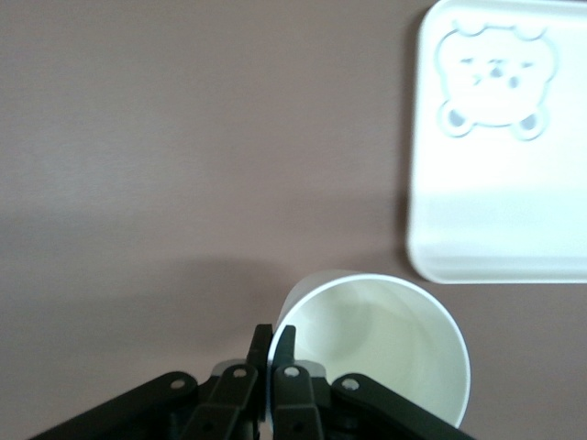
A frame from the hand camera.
I'd like the distance from the camera to the surface at (384, 238). Report lengths in cm. About 28.6 centimeters
Do you think the surface at (313, 346) or the tray at (499, 137) is closer to the camera? The surface at (313, 346)
Estimate, in the real 3D scene, the distance from the surface at (536, 147) to the tray at (499, 137). Report lengths in cm. About 3.4 centimeters
From the camera, how far is the surface at (274, 177)? Report lengths in cm. About 27.4 centimeters
Report the point-to-point distance between the surface at (313, 346) and the surface at (178, 120). Report lengths in cm. About 18.6 centimeters
